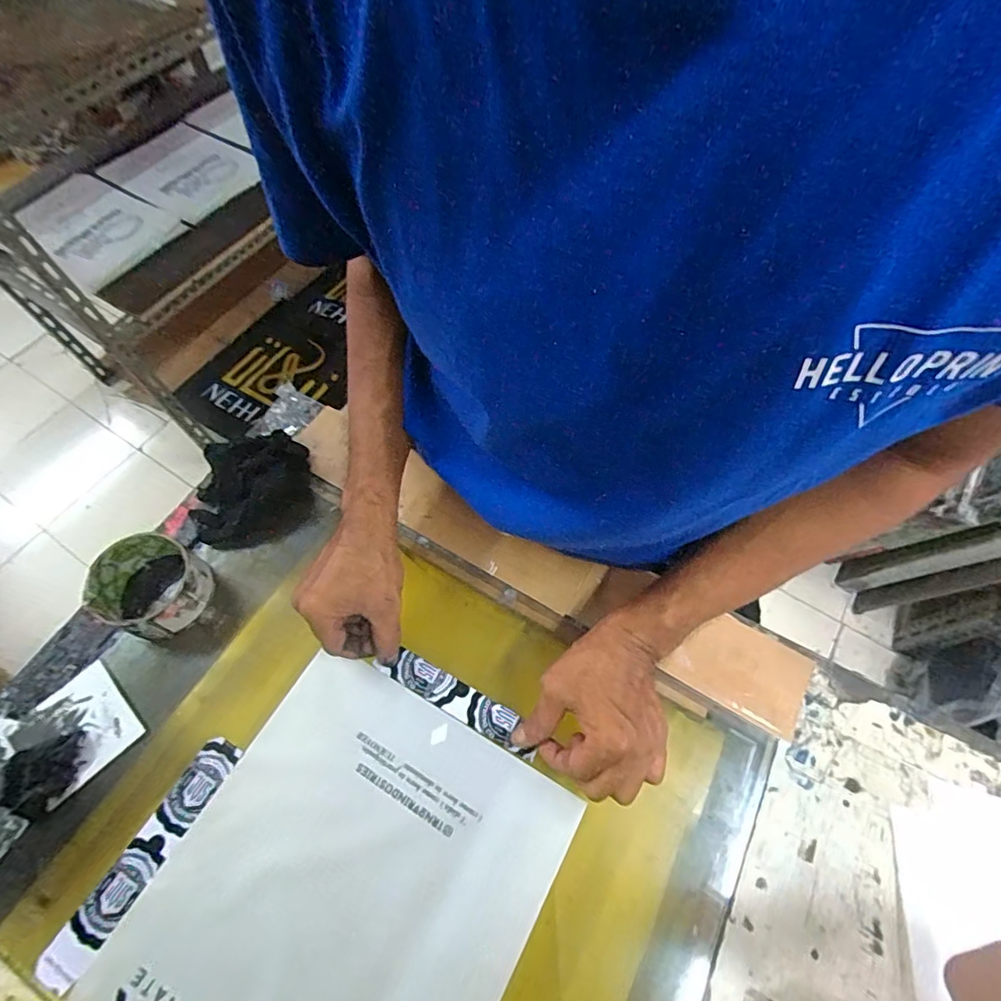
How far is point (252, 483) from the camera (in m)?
0.50
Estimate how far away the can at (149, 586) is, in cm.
46.3
